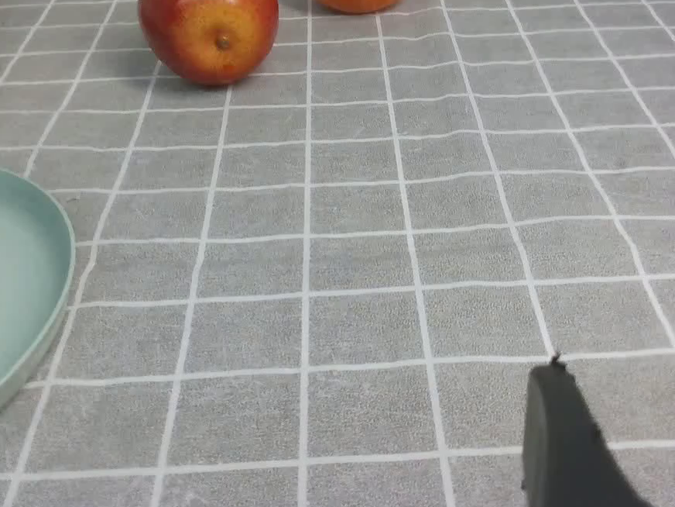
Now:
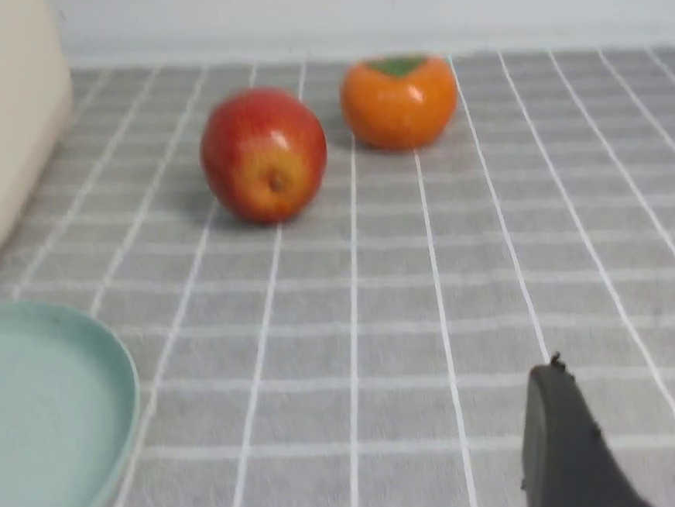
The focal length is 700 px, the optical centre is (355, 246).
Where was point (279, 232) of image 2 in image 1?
[228, 94]
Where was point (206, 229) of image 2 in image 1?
[149, 92]
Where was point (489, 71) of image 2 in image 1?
out of view
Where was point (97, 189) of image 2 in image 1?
[30, 54]
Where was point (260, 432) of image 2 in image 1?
[207, 284]
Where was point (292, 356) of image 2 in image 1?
[242, 213]
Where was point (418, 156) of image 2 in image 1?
[380, 20]
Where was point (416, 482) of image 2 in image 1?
[370, 328]
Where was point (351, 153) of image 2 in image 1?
[308, 15]
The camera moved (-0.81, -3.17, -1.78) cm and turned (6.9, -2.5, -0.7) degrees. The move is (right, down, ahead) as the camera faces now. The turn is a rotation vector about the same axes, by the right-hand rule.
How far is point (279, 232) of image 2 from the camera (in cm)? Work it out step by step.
In image 1: (228, 94)
Lens distortion: small
With the camera's turn undone = (228, 94) rotated by (-6.9, 2.5, 0.7) degrees = (263, 180)
Parallax in y = 180 - 232 = -52 px
Pixels from centre = 180 - 246 = -66 px
Depth = (focal length × move down - pixels from centre × move ahead) / parallax = (700 × (-3.17) - (-66) × (-1.78)) / (-52) = (-2219 - 117.48) / (-52) = -2336.48 / (-52) = 44.9 cm
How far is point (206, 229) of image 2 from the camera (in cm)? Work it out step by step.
In image 1: (149, 92)
Lens distortion: small
With the camera's turn undone = (149, 92) rotated by (-6.9, 2.5, 0.7) degrees = (187, 178)
Parallax in y = 178 - 229 = -51 px
Pixels from centre = 178 - 246 = -68 px
Depth = (focal length × move down - pixels from centre × move ahead) / parallax = (700 × (-3.17) - (-68) × (-1.78)) / (-51) = (-2219 - 121.04) / (-51) = -2340.04 / (-51) = 45.9 cm
